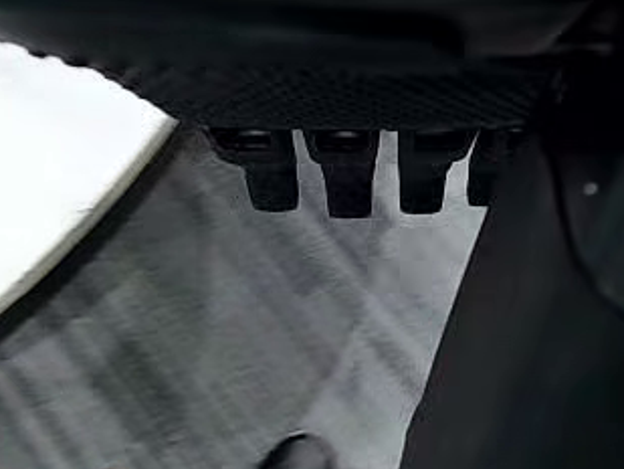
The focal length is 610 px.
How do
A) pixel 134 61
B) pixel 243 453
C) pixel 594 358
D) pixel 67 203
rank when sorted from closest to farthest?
1. pixel 594 358
2. pixel 134 61
3. pixel 67 203
4. pixel 243 453

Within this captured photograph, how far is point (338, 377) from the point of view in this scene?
0.596m

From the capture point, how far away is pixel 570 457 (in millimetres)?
51

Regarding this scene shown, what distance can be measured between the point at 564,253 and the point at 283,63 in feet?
0.112

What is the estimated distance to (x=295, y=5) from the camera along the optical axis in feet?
0.178

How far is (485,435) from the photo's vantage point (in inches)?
2.26

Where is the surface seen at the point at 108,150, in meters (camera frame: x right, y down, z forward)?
(-0.080, -0.032, 0.261)

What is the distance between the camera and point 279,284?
62.7cm

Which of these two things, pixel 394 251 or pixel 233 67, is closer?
pixel 233 67

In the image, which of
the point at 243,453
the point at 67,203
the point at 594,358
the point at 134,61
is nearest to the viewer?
the point at 594,358

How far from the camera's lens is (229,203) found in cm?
65.7

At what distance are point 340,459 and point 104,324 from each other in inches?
10.37

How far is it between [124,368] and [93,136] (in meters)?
0.393

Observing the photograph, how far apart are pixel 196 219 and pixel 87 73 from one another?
38.6 cm

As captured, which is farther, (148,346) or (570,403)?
(148,346)

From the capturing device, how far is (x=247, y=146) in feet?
0.401

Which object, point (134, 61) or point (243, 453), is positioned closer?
point (134, 61)

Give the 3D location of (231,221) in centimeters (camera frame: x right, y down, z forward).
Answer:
(-8.2, -1.1, 65.0)

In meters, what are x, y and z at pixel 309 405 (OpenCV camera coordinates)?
(-0.002, 0.167, 0.589)

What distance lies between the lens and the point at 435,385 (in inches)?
2.75

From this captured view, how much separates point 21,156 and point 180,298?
37.7cm

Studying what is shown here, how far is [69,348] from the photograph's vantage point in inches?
24.20

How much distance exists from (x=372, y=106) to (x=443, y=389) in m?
0.034
